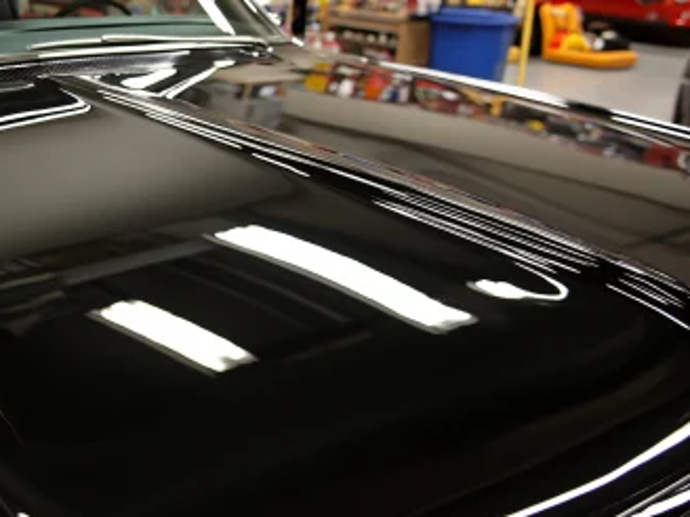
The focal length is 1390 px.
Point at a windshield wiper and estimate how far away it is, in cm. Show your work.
Location: (148, 40)
Endpoints: (28, 47), (266, 40)
Size in pixels = √((266 - 28)² + (47 - 40)²) = 238 px
Physical size ≈ 50.1 cm
Depth = focal length · physical size / size in pixels = 1390 · 50.1 / 238 = 292.6 cm
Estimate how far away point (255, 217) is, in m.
2.138
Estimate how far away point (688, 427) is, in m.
1.873
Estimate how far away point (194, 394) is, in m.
1.822
